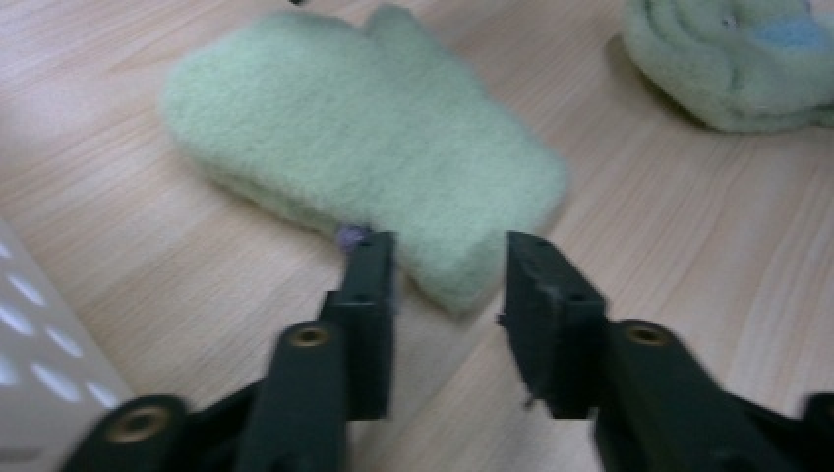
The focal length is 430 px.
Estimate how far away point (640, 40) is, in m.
0.166
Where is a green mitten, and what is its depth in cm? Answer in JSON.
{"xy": [364, 156], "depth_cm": 10.1}
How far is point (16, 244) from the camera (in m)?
0.110
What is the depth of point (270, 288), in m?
0.118
